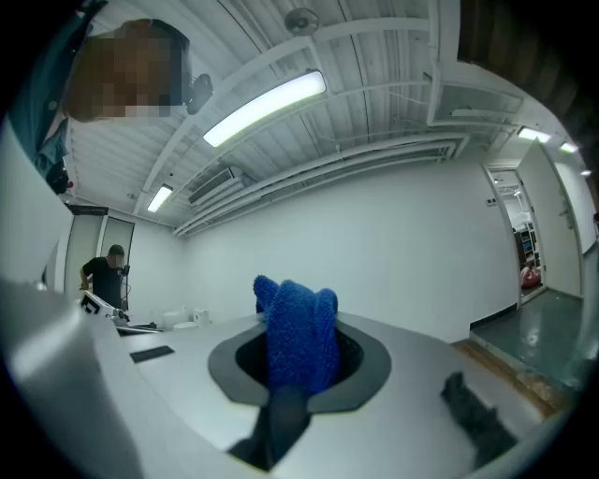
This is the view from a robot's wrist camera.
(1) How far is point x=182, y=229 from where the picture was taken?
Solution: 9.6 feet
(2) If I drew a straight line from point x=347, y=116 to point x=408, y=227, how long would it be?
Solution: 5.0 feet
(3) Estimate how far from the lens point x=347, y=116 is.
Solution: 4.2 feet
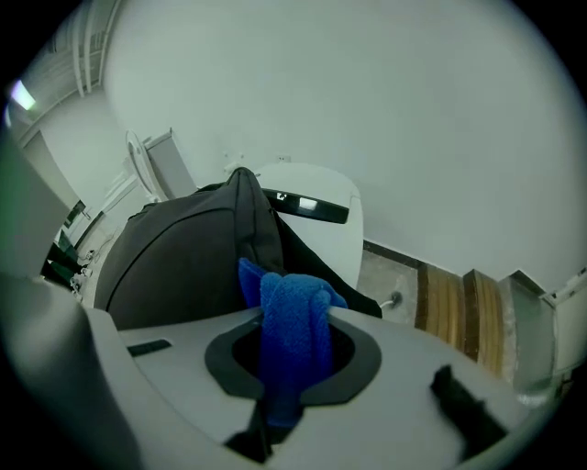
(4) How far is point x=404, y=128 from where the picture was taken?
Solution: 1.0 feet
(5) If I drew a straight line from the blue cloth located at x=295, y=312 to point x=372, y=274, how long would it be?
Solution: 2.8 feet
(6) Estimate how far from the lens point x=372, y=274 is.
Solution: 2.5 feet
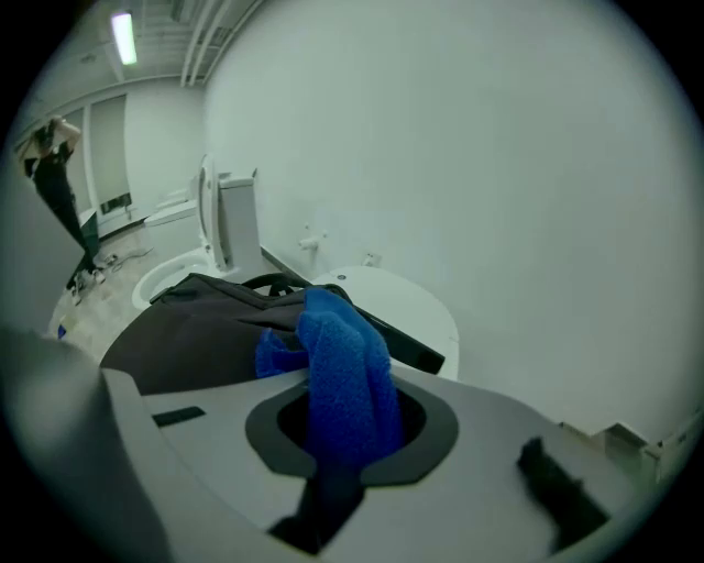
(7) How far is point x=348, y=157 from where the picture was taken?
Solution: 1.8 feet
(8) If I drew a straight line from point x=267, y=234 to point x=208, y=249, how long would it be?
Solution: 1.8 feet
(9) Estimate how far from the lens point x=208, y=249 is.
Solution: 2.1 feet
